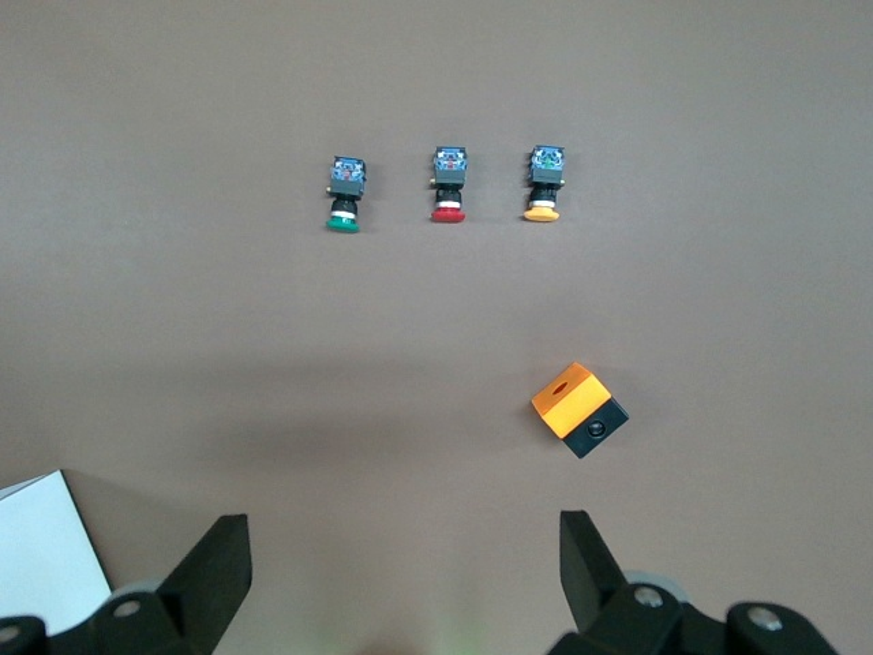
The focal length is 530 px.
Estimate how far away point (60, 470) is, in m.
0.65
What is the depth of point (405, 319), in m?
0.63
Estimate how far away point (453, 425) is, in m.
0.64
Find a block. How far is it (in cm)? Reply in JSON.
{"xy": [580, 410], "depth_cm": 56.1}
